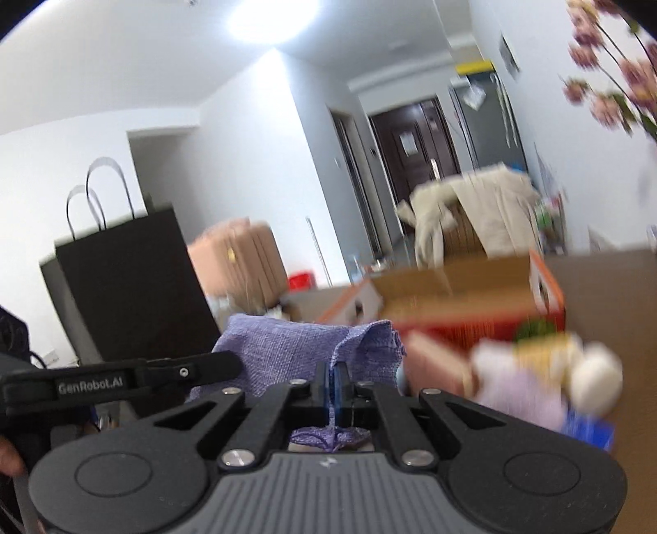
- What distance is there between the surface at (432, 101) and the surface at (333, 207)?
a: 0.50 m b: 1.50 m c: 0.86 m d: 2.61 m
- d: 2.61 m
- I'd like the distance from the camera to the surface at (432, 101).
a: 7.32 m b: 3.70 m
- b: 3.70 m
- how far away is the surface at (213, 133) from the camera in this shot
a: 26.97 m b: 6.27 m c: 13.01 m d: 3.02 m
- d: 3.02 m
- Please compare the surface at (581, 300) and the surface at (333, 207) and say which is nearer to the camera.
a: the surface at (333, 207) b: the surface at (581, 300)
- b: the surface at (581, 300)
- If you stretched a string from the surface at (213, 133) straight to the surface at (95, 174), how long would it be?
a: 0.90 m b: 0.53 m c: 1.51 m
- c: 1.51 m
